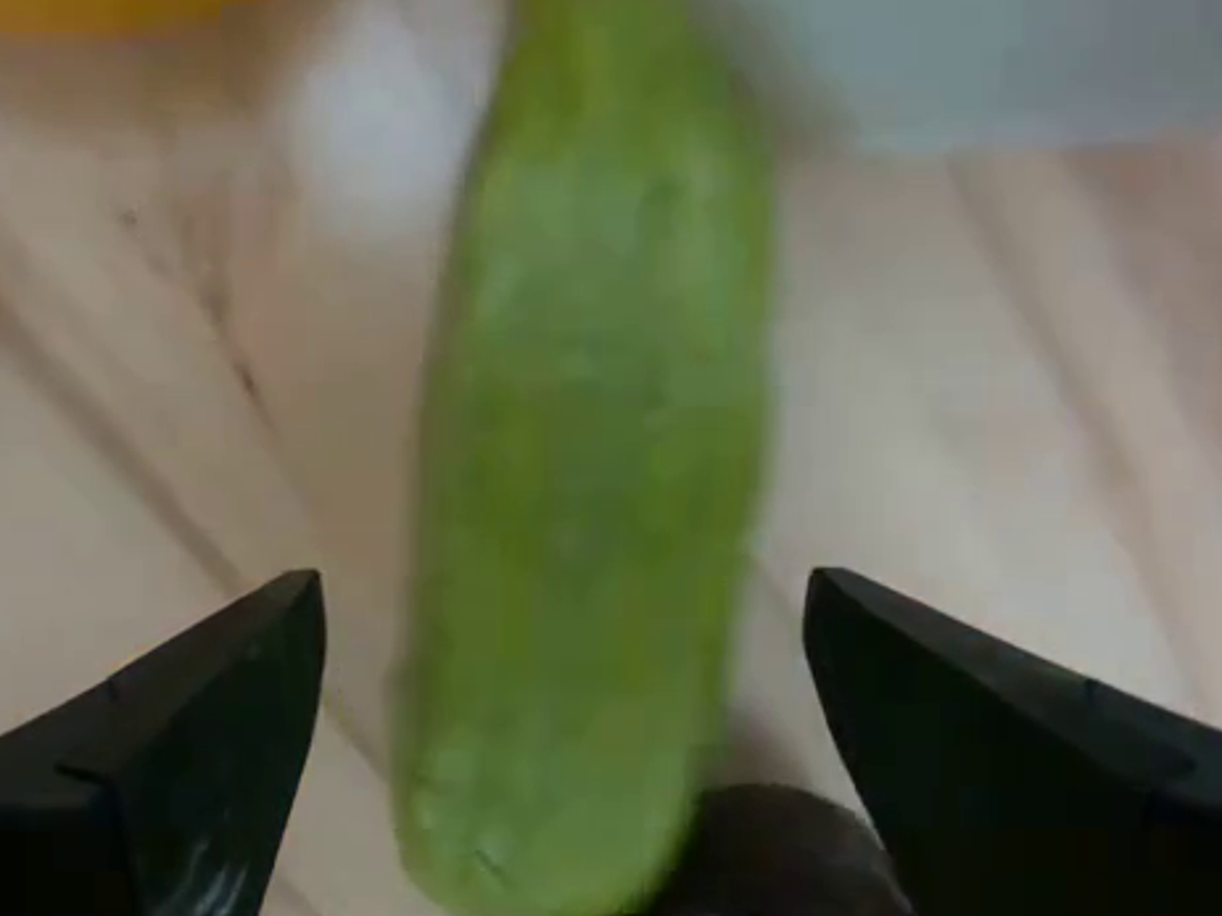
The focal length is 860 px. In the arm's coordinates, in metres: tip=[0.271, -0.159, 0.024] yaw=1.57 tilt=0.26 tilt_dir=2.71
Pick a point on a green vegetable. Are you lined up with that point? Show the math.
Green vegetable: at (595, 436)
Going straight down, the gripper lands at: (569, 611)
Offset right in the image ≈ 0.001 m
Offset up in the image ≈ 0.024 m
Image right, in the arm's axes = (cos(yaw), sin(yaw)) = (cos(1.57), sin(1.57)) = (0.001, 1.000)
Image up, in the arm's axes = (-sin(yaw), cos(yaw)) = (-1.000, 0.001)
Move = offset right · image right + offset up · image up = 0.001 · (0.001, 1.000) + 0.024 · (-1.000, 0.001) = (-0.024, 0.001) m
Target = tip + move = (0.271, -0.159) + (-0.024, 0.001) = (0.247, -0.158) m
Length of the move = √((-0.024)² + 0.001²) = 0.024 m
Lined up (within 0.02 m)? 0.024 ≥ 0.02, so no
